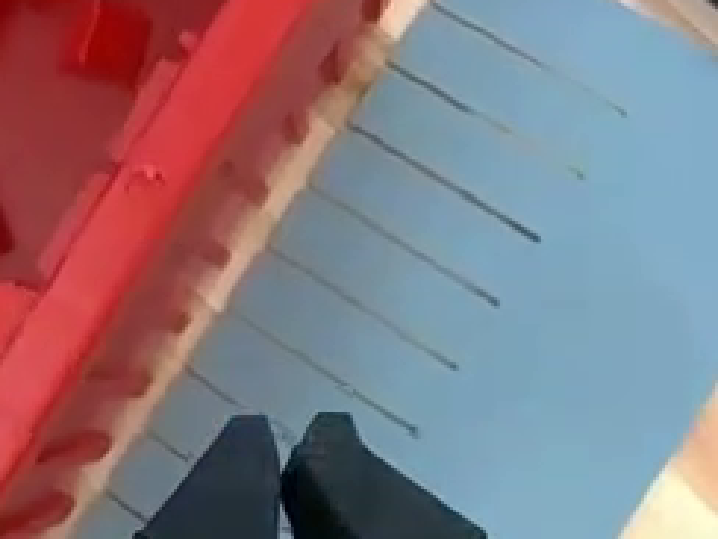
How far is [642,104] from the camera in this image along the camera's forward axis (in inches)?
16.80

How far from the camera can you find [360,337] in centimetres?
41.4

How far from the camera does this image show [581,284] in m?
0.417

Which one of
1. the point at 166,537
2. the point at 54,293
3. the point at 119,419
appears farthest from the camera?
the point at 119,419

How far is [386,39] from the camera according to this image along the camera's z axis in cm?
43.1

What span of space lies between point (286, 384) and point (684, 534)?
0.557 ft

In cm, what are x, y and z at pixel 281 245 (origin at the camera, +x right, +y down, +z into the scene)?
(-3.5, -1.0, 41.8)

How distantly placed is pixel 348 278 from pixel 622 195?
11.8 cm

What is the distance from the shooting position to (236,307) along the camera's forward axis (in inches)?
16.36

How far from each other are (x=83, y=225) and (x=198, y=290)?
0.177 metres

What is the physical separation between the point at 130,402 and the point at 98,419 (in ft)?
0.178

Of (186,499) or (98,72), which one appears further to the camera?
(98,72)

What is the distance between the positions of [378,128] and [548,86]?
0.241 ft

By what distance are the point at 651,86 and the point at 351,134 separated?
0.413 feet

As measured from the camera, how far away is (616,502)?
1.332ft

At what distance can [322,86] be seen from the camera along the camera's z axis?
0.415m

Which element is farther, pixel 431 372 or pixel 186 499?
pixel 431 372

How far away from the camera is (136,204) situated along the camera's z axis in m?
0.220

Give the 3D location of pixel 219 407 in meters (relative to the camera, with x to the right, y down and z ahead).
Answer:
(-0.062, 0.060, 0.410)

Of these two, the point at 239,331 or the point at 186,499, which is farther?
the point at 239,331

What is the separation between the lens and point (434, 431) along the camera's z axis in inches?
16.13

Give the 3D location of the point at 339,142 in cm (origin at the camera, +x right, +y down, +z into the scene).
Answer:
(-1.0, -5.5, 42.4)

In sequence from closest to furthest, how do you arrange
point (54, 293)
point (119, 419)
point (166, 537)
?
point (166, 537)
point (54, 293)
point (119, 419)
